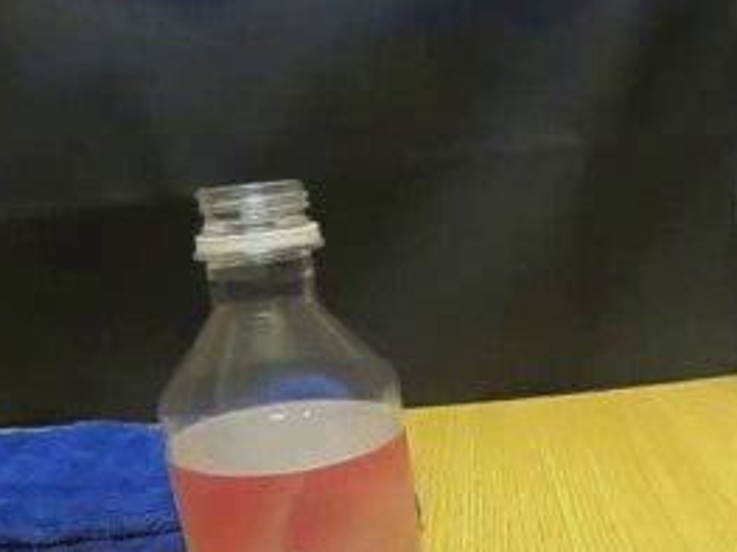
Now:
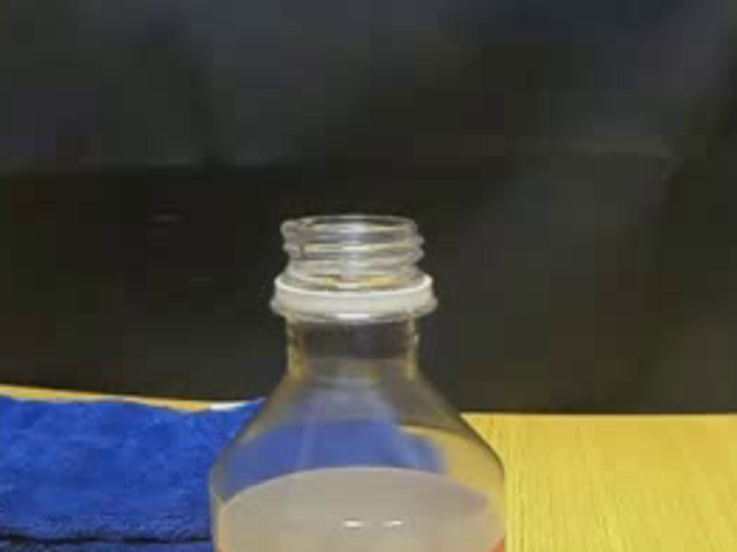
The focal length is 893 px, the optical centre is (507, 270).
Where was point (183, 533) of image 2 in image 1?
[162, 525]
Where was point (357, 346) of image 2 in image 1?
[265, 285]
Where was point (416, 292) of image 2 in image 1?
[306, 231]
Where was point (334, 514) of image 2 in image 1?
[254, 414]
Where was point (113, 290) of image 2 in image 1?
[80, 325]
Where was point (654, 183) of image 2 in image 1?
[571, 174]
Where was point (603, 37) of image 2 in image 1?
[507, 44]
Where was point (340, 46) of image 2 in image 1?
[264, 76]
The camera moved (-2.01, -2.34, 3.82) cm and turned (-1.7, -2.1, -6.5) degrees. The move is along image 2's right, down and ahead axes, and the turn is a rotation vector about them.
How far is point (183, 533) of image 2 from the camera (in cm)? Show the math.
In image 1: (162, 525)
Lens distortion: too large to triangulate
Depth ≈ 35.3 cm
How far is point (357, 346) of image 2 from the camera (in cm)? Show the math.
In image 1: (265, 285)
Lens distortion: too large to triangulate
Depth ≈ 15.3 cm
